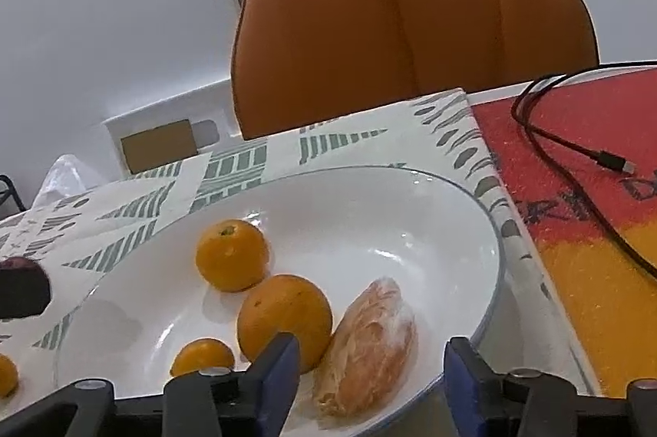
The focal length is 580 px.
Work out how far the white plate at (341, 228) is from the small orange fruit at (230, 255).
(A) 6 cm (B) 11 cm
(A)

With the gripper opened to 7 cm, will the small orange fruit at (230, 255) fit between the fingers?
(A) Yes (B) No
(A)

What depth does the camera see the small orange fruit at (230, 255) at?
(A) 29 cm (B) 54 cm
(A)

